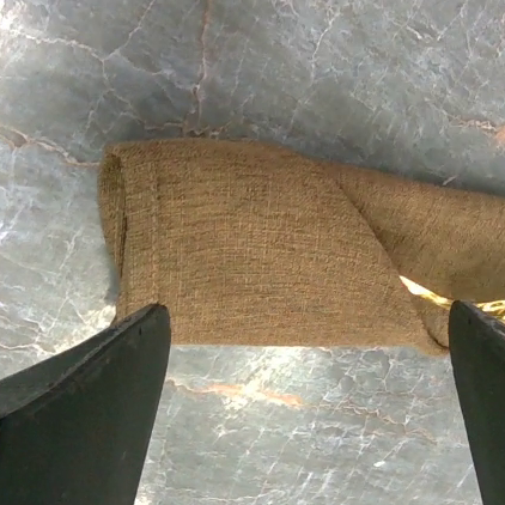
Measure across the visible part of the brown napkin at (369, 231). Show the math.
Actual span ≈ 7.5 cm
Edges: (365, 345), (372, 170)
Apparent span = √((372 - 365)² + (345 - 170)²) = 175 px
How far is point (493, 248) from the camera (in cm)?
23.2
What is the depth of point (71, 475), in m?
0.088
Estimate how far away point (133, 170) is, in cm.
16.4
